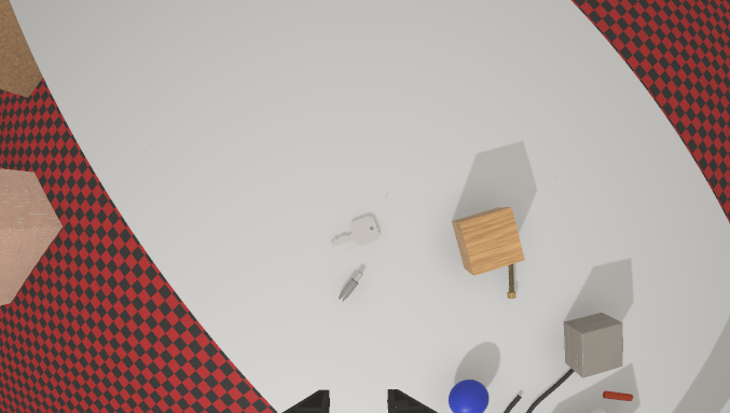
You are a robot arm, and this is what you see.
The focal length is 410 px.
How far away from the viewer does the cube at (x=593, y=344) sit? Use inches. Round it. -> 14 inches.
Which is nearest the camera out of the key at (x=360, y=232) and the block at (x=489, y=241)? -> Should be the block.
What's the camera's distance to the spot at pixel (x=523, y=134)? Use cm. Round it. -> The depth is 41 centimetres.
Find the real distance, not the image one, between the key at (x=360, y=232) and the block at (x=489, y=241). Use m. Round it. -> About 0.13 metres, straight-line.
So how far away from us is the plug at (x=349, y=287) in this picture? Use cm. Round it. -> It's roughly 41 centimetres from the lens.
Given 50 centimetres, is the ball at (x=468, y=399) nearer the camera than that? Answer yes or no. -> Yes.
